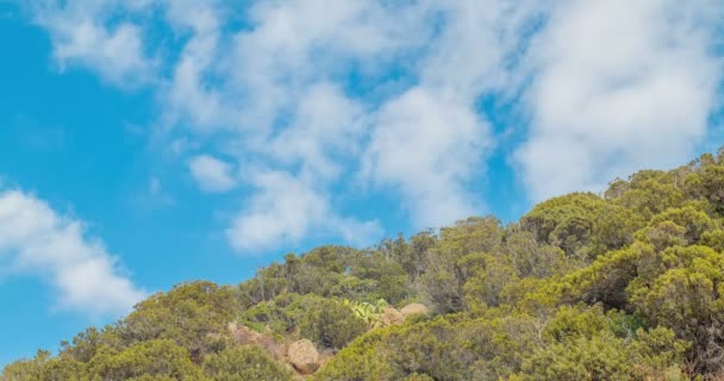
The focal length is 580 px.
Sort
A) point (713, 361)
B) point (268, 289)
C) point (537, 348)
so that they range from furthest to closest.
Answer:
point (268, 289) → point (537, 348) → point (713, 361)

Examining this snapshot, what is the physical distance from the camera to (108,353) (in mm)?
23156

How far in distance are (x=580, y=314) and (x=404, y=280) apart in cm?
2934

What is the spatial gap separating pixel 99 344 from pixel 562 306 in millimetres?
19240

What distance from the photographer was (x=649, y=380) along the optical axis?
11359 millimetres

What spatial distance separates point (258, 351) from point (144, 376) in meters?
4.43

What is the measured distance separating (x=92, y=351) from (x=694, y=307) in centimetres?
2249

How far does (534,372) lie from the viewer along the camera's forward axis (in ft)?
42.6

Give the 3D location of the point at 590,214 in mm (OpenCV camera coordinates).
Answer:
(12685, 1358, 32094)

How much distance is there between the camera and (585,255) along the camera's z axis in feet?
78.7

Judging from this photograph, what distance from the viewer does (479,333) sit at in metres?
17.6

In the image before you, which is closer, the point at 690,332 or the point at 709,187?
the point at 690,332

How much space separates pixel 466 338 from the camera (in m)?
17.8

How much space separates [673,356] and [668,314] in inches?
36.3

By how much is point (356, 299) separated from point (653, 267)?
27208mm

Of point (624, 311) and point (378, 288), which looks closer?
point (624, 311)

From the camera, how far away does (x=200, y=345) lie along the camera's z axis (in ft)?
84.9

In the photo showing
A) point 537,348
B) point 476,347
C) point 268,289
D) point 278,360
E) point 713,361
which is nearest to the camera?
point 713,361

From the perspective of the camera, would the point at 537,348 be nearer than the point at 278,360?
Yes

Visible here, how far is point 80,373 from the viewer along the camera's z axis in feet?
71.3

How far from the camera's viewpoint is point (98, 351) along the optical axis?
23.2 m

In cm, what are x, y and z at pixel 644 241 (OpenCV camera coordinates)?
(744, 133, 1519)

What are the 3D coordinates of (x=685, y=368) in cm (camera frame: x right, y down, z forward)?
(669, 368, 1194)
